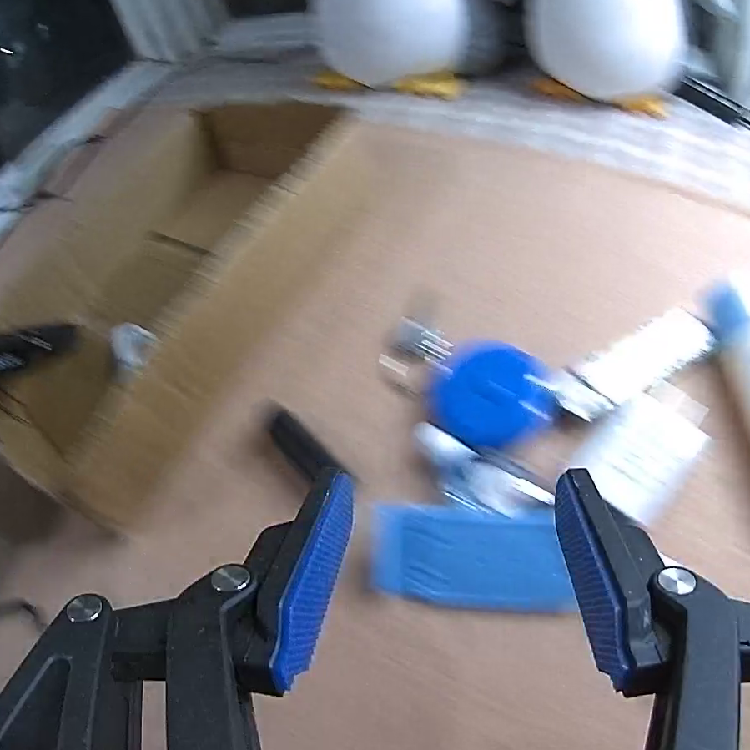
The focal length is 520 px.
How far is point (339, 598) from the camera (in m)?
0.191
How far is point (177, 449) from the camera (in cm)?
22.7
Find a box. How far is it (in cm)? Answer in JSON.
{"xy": [210, 214], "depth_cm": 33.5}
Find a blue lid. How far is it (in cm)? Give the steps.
Position in the image: (489, 400)
Endpoints: (447, 368), (542, 427)
Span in pixels = √((542 − 447)² + (427 − 368)²) = 112 px
Physical span ≈ 5.0 cm
Distance from the camera = focal length × physical span / span in pixels = 520 × 5.0 / 112 = 23.2 cm
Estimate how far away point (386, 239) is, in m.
0.301
